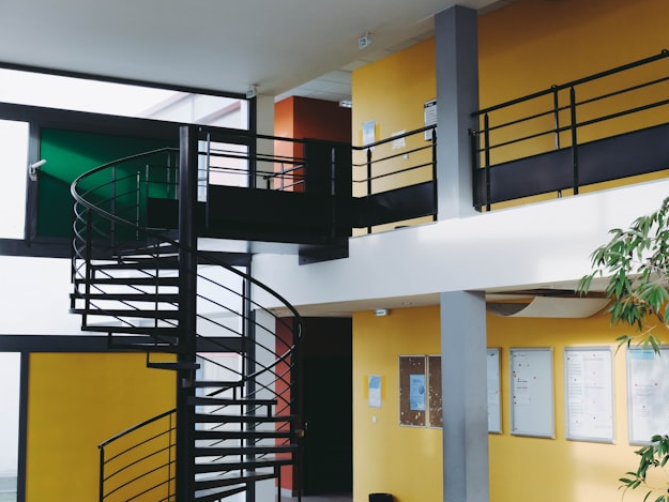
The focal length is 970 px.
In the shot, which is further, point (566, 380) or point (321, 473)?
point (321, 473)

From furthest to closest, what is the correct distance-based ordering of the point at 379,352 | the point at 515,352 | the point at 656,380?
the point at 379,352
the point at 515,352
the point at 656,380

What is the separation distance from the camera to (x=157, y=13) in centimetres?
937

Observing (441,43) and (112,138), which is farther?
(112,138)

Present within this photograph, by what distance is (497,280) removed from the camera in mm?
8204

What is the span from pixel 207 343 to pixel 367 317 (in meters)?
2.15

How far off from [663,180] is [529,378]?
153 inches

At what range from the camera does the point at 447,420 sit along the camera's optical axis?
878 cm

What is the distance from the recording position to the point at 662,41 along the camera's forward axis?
8.89 meters

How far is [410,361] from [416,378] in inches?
9.5

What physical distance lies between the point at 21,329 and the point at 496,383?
521 centimetres

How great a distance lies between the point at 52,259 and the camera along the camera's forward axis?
10.9 m

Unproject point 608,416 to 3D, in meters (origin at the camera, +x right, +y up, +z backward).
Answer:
(2.62, -1.58, -9.28)

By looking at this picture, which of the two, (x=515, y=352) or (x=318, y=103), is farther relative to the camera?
(x=318, y=103)

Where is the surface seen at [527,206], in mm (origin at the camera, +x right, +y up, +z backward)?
(1576, 368, -7884)

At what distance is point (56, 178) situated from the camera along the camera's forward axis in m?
10.9

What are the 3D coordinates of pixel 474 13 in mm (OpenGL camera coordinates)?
(1360, 2304, -9283)

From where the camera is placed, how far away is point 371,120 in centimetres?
1267

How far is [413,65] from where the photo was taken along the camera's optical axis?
1202 cm

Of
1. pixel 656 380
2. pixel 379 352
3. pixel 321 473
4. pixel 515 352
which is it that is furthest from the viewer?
pixel 321 473

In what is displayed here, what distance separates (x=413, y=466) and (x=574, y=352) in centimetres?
301

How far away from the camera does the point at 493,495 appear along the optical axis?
10579 mm

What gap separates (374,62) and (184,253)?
4892 millimetres
